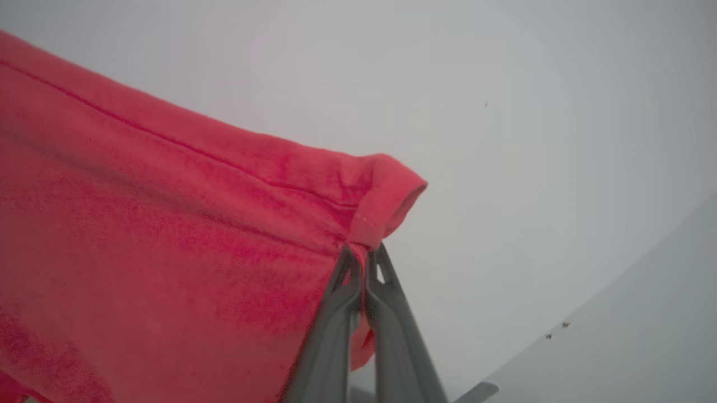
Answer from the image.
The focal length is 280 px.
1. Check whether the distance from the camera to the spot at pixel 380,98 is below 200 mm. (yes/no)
no
